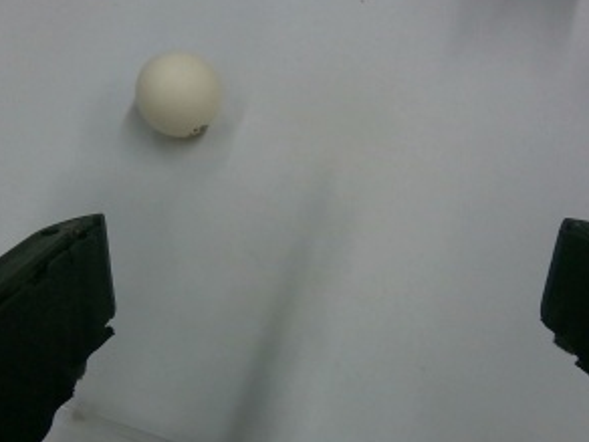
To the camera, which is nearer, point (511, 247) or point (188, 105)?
point (188, 105)

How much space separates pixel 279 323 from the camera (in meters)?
0.207

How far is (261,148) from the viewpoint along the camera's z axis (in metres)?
0.228

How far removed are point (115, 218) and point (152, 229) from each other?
0.019 metres

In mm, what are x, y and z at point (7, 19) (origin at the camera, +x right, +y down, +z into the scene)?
(-158, -111, 235)

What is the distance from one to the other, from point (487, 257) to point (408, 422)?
8.9cm

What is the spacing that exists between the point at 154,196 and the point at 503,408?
0.195 metres

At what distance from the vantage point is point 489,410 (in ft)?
0.672

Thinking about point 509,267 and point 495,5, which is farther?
point 495,5

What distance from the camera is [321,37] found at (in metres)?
0.246

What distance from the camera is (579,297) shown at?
0.079 metres

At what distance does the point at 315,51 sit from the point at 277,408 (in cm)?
18.6

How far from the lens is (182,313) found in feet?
0.672

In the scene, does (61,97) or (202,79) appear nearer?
(202,79)

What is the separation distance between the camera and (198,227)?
8.48 inches

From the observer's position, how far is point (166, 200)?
21.7 cm

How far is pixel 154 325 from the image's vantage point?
0.664ft

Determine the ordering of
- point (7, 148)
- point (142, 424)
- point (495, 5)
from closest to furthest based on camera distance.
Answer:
point (142, 424)
point (7, 148)
point (495, 5)

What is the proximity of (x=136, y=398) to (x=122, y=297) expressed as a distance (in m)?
0.046

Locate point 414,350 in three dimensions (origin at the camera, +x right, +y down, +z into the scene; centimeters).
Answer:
(5.7, 6.1, 20.9)

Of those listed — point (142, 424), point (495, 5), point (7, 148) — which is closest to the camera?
point (142, 424)

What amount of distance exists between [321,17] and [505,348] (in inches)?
7.92

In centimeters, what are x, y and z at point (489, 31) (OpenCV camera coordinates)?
(11.4, -11.1, 25.5)
